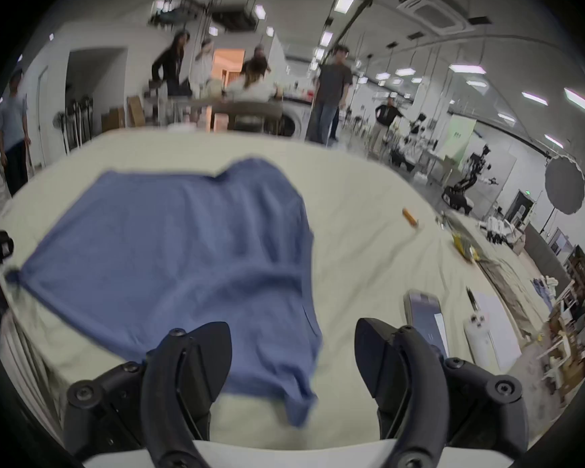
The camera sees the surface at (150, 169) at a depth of 46.9 centimetres.
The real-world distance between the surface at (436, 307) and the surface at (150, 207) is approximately 61.5 centimetres.
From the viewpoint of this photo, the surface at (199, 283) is 24.6 centimetres away.
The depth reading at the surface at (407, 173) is 399.4 centimetres.
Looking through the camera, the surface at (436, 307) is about 26.9 centimetres away.
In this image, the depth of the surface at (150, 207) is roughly 34.3 centimetres.
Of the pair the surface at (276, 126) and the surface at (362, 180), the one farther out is the surface at (276, 126).
